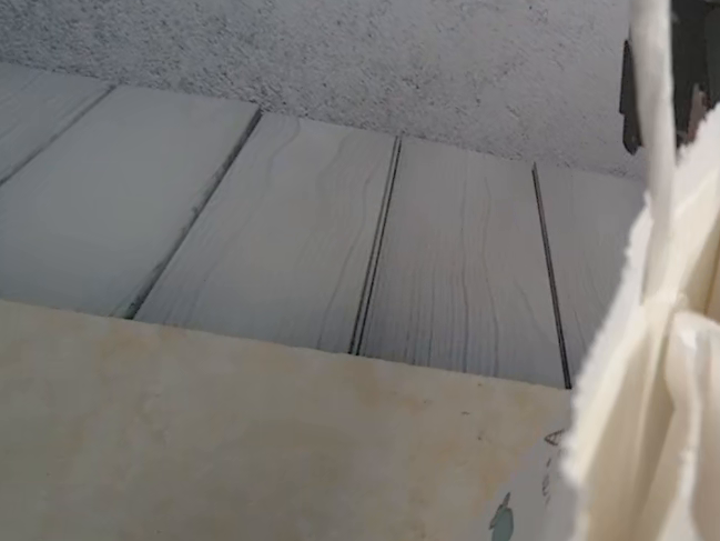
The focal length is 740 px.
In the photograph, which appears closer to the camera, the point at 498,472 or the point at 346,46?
the point at 498,472

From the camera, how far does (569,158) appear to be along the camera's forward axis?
68.4cm

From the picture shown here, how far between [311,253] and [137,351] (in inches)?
6.43

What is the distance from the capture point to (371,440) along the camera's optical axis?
0.675 m

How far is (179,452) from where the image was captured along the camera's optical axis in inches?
26.21

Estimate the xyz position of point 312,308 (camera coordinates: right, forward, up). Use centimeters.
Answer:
(-3.5, 80.1, -3.6)

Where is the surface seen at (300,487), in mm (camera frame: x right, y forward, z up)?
(-36, 631, -156)

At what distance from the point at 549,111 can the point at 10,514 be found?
483mm

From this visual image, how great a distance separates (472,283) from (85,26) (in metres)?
0.390

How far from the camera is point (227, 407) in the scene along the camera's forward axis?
71.0 cm

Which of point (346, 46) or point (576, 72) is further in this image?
point (346, 46)

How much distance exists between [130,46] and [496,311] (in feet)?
1.276

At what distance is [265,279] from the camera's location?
80.3 cm

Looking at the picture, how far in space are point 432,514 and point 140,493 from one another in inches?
8.06

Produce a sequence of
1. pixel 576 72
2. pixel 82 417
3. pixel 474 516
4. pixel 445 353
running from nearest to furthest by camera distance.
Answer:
pixel 474 516 → pixel 576 72 → pixel 82 417 → pixel 445 353

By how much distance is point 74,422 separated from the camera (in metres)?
0.697

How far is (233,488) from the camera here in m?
0.633

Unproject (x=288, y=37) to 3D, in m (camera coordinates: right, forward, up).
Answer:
(-0.051, 0.721, 0.191)

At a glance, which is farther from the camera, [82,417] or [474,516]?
[82,417]

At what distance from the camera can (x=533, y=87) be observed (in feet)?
2.190

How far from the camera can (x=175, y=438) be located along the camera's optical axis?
0.679m

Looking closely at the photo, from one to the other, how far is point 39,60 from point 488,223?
16.18 inches

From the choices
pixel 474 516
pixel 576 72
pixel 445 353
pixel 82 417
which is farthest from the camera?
pixel 445 353
